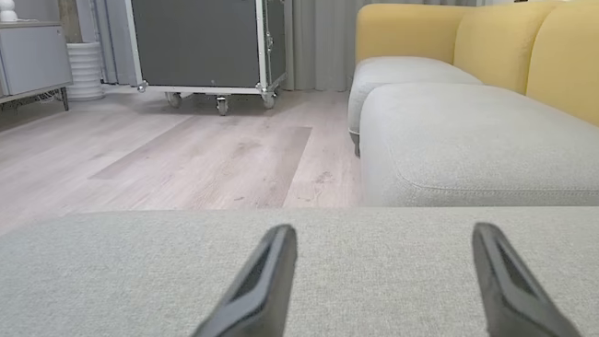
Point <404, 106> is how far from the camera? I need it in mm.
approximately 1130 millimetres

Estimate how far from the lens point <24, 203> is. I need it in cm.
approximately 153.8 centimetres

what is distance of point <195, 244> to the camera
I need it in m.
approximately 0.409 metres

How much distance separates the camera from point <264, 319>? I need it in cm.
approximately 8.2 centimetres

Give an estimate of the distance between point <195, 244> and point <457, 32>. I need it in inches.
approximately 102.7 inches

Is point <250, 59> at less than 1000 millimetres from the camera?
no

